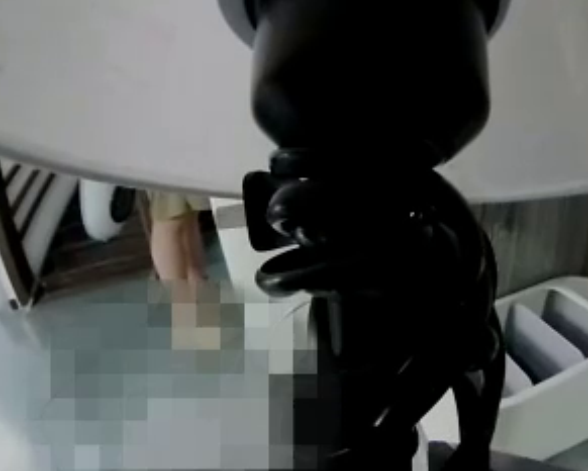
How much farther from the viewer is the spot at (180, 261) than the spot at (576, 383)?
Approximately 119.6 cm.
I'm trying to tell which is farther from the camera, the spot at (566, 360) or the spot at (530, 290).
The spot at (530, 290).
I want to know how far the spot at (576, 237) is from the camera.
Approximately 19.2 cm.
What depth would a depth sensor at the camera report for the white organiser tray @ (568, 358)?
Approximately 13.5 cm.
